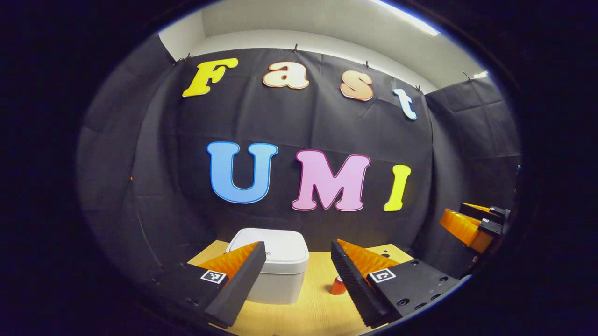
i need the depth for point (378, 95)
Approximately 0.647 m.

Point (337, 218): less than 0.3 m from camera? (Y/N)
N

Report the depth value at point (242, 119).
Looks like 0.609 m.

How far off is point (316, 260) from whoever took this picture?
Close to 0.659 m.

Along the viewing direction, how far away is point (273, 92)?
Roughly 0.613 m.

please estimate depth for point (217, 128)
I'd say 0.596 m.

